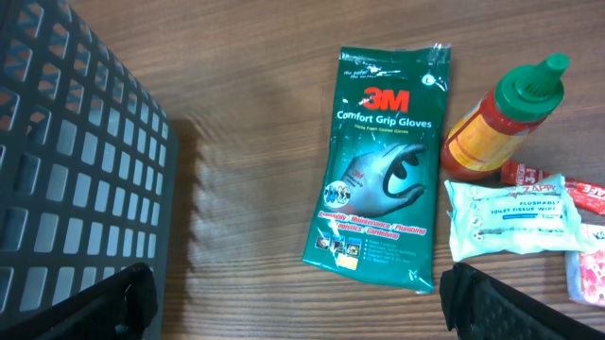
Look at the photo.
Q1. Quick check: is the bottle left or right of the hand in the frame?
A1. right

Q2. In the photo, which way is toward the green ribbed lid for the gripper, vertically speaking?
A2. up

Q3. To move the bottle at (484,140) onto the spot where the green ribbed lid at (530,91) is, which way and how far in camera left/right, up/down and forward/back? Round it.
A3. 0.00m to the right, 0.03m up, 0.05m back

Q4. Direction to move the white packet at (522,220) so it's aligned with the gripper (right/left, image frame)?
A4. left

